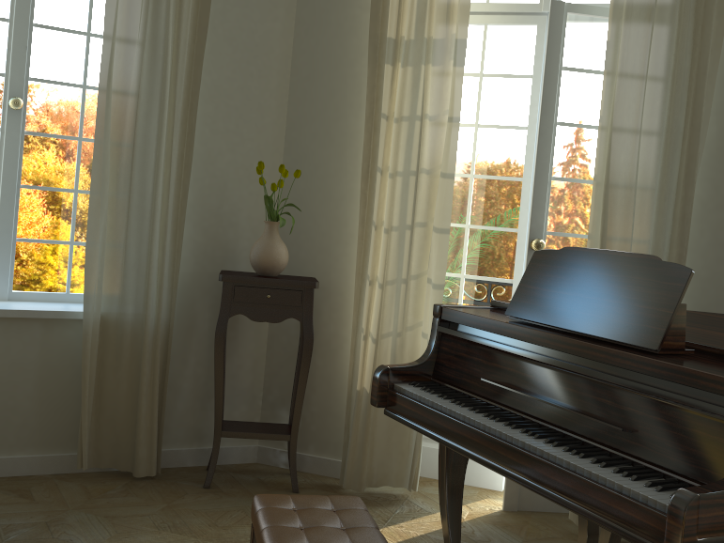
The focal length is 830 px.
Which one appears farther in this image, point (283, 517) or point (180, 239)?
point (180, 239)

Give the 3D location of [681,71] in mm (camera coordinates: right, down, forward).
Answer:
(1525, -954, 3966)

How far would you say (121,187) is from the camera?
4252mm

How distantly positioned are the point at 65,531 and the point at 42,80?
235 centimetres

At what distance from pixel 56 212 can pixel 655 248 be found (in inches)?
124

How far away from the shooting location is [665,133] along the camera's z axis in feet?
13.3

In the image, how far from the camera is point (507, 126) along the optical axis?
4.71 metres

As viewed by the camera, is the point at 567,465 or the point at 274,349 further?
the point at 274,349

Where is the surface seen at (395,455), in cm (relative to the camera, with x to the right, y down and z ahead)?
(18, 99, 455)

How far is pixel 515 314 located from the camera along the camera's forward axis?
2.99 m

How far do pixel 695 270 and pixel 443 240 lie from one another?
4.10 ft

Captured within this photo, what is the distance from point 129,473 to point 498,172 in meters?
2.62

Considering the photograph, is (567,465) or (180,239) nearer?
(567,465)

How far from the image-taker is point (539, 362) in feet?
9.13

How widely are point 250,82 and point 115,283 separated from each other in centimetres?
135

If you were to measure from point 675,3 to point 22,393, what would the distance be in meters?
3.79

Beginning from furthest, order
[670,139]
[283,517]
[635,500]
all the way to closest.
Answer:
[670,139]
[283,517]
[635,500]

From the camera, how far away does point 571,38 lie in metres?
4.35

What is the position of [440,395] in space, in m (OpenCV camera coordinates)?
(0.29, 0.45, 3.05)

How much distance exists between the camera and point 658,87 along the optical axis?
402 cm

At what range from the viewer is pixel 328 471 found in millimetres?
4756

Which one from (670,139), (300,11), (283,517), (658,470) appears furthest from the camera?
(300,11)

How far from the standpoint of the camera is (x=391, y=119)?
14.5 feet
